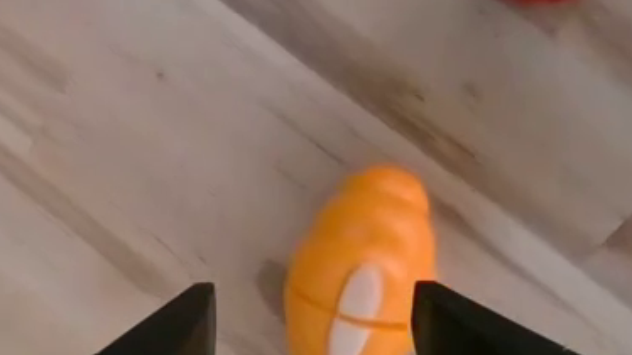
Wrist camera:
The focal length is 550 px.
From the fingertips, the distance to the orange toy fruit seen at (365, 254) comes to 41 millimeters.
